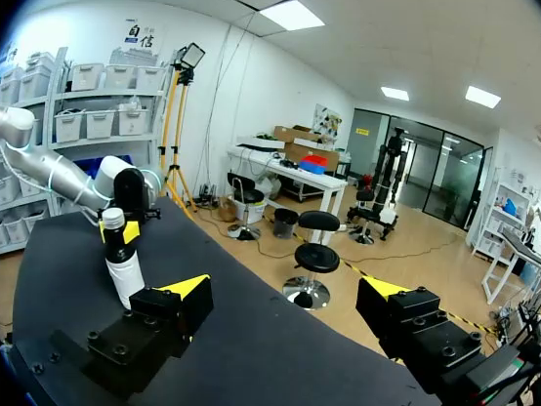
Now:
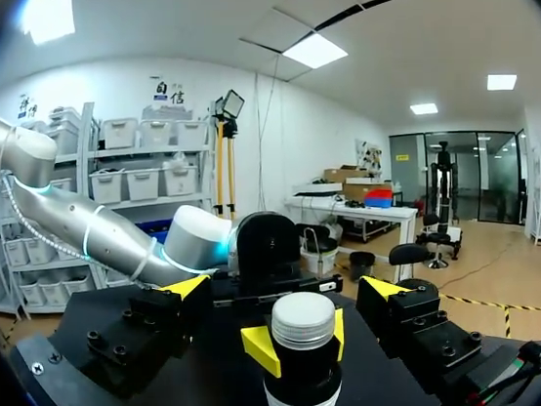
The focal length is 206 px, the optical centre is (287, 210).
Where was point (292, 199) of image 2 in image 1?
[234, 148]
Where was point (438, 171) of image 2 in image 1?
[386, 154]
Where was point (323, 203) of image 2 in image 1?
[260, 157]
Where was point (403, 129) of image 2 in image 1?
[371, 106]
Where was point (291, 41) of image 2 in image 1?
[269, 2]
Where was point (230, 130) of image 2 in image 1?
[187, 78]
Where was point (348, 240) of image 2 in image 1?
[284, 196]
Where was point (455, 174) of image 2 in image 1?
[402, 161]
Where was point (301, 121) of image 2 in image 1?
[263, 76]
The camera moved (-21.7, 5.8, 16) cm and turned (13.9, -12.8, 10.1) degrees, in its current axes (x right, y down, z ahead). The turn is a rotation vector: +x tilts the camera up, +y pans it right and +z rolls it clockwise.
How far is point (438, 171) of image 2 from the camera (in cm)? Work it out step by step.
In image 1: (386, 154)
Lens distortion: too large to triangulate
Estimated depth ≈ 221.4 cm
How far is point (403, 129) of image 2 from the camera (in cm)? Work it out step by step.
In image 1: (371, 106)
Lens distortion: too large to triangulate
Estimated depth ≈ 443.9 cm
